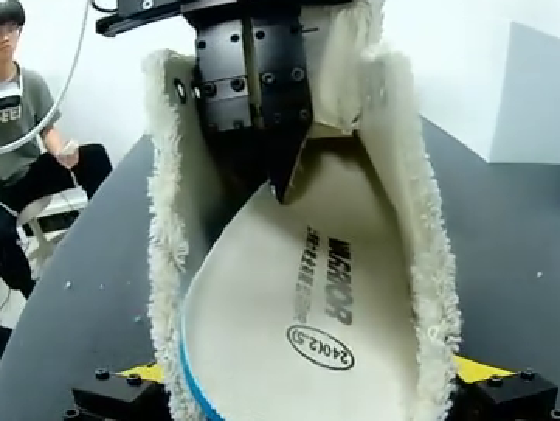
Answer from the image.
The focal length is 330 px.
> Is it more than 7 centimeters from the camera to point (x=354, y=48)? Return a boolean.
True
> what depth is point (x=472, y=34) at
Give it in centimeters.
It's about 24.8 centimeters away.
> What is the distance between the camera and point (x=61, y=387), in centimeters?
About 11.1 centimeters.
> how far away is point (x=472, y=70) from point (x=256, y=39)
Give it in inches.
roughly 9.9 inches
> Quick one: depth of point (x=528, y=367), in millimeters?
It's 98 millimeters away.
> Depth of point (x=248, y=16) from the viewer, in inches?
Looks like 4.8 inches.
